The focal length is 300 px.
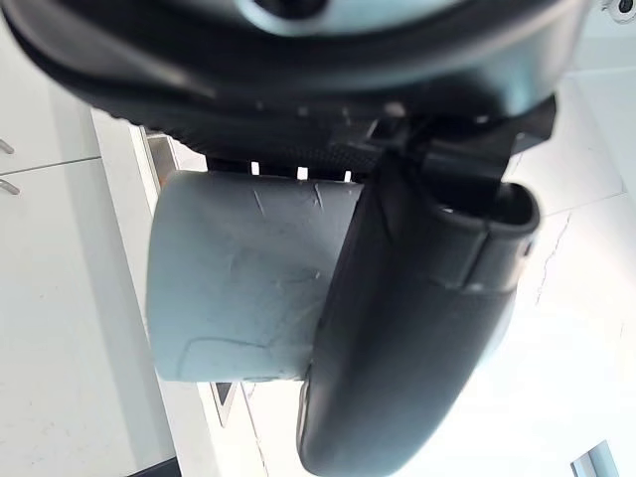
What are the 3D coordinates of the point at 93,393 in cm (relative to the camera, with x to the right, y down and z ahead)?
(-27.8, 16.7, 35.1)

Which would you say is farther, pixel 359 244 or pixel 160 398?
pixel 160 398

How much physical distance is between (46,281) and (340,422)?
46.0cm

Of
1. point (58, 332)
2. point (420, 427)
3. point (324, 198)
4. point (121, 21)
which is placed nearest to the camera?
point (121, 21)

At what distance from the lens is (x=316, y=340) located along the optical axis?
0.244 feet

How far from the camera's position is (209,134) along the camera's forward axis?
0.064 m

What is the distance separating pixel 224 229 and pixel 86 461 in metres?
0.434

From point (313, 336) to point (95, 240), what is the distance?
427 millimetres

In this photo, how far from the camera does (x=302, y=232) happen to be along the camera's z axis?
82 millimetres

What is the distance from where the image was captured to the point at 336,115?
1.99 inches

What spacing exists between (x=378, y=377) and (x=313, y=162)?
0.184 feet

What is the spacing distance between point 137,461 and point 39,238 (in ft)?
0.974

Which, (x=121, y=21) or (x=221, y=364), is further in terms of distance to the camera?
(x=221, y=364)

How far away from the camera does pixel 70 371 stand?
0.351 meters

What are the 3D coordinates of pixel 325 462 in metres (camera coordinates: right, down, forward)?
(-0.002, 0.054, 0.076)

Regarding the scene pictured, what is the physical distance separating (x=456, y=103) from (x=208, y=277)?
66mm

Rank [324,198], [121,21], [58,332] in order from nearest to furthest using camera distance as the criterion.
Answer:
[121,21], [324,198], [58,332]

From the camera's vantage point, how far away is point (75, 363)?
1.162 ft

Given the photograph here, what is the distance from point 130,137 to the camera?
1.240 feet

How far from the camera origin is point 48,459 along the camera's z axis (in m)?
0.330

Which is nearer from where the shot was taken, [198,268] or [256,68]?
[256,68]

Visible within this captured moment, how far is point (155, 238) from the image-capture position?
0.250ft

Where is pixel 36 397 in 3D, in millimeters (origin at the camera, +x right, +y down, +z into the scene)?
(-340, 169, 340)
